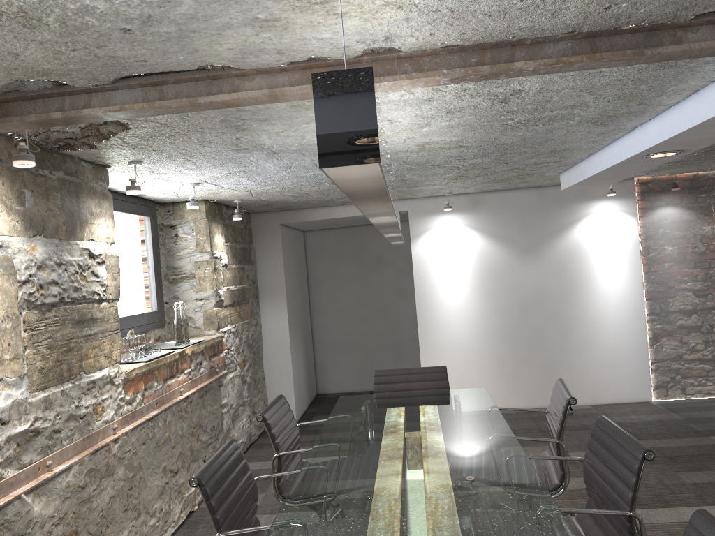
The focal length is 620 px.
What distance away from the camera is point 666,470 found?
4.11 m

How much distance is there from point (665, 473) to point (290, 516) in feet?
10.0

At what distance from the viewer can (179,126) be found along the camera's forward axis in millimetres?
2560

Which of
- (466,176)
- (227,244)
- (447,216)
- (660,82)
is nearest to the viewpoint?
(660,82)

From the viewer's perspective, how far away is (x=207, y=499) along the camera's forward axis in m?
2.13

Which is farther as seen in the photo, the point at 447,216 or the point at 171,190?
the point at 447,216

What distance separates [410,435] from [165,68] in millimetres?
1912

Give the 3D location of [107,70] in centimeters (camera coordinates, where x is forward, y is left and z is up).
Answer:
(183, 74, 58)

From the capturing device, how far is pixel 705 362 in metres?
4.78

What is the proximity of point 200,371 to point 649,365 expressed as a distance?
422cm

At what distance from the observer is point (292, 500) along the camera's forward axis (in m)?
2.19

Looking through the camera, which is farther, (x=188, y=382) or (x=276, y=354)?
(x=276, y=354)

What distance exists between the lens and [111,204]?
329cm

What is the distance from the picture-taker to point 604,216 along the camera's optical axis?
19.6 ft

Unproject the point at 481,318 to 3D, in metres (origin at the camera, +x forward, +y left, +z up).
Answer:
(6.07, -1.22, -0.50)

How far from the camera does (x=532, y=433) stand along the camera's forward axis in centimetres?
519

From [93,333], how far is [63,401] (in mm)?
402

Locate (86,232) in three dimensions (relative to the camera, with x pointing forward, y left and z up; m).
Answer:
(3.01, 1.32, 0.17)

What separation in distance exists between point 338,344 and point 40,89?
5.84 meters

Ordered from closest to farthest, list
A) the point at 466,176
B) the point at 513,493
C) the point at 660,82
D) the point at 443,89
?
the point at 513,493
the point at 443,89
the point at 660,82
the point at 466,176

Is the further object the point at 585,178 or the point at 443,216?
the point at 443,216

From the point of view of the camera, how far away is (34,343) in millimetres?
2529

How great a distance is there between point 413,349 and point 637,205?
299 centimetres
